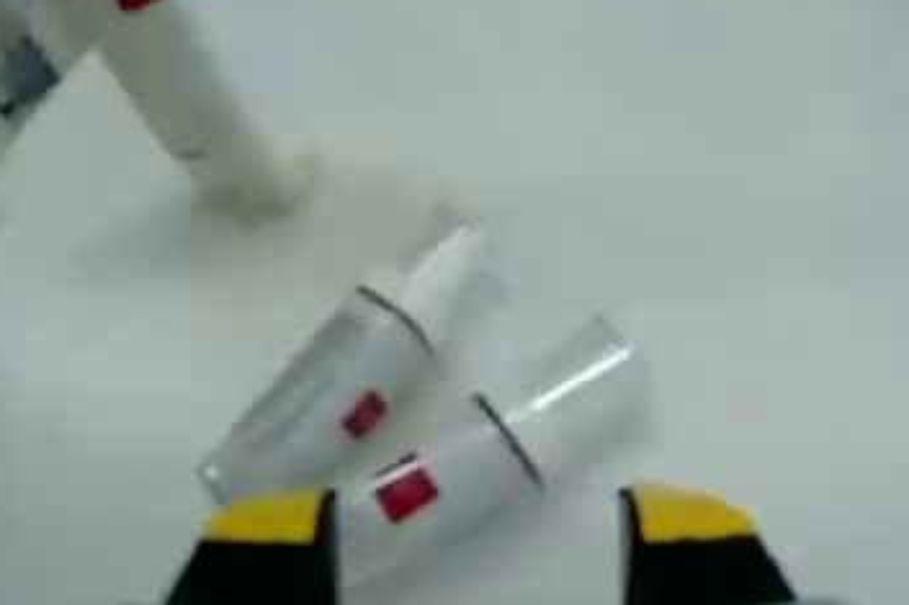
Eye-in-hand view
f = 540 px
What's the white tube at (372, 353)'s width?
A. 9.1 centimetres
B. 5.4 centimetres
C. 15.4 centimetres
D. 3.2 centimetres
D
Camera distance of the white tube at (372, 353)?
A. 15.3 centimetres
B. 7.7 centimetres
A
